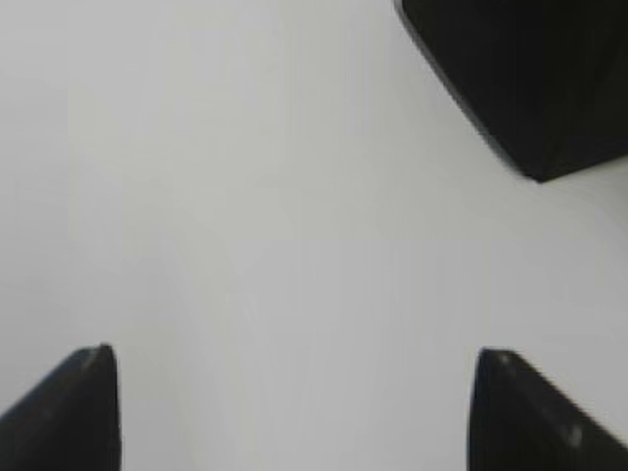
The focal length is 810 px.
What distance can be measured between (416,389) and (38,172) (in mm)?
198

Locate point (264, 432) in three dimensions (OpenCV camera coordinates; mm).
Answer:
(-20, 78, 325)

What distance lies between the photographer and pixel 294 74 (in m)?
0.432

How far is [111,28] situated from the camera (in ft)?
1.416

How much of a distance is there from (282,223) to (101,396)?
27.4 centimetres

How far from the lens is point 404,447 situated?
330mm

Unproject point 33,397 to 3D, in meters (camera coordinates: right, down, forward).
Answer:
(-0.034, 0.020, 0.099)

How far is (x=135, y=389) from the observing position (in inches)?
12.85

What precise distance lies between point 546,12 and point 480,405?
293 mm

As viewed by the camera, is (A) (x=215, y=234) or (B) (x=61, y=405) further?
(A) (x=215, y=234)

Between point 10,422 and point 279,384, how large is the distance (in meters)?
0.248

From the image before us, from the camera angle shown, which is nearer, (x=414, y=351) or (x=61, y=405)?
(x=61, y=405)

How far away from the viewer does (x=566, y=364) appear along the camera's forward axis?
1.184ft

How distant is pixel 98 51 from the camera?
0.421 metres

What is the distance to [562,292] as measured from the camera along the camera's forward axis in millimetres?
381

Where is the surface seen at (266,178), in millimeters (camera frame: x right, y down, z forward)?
(-23, -28, 392)

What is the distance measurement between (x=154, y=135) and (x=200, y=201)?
1.79 inches

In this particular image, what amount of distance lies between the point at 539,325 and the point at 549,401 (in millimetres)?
278

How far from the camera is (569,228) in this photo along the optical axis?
0.401m

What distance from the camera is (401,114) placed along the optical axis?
16.81 inches
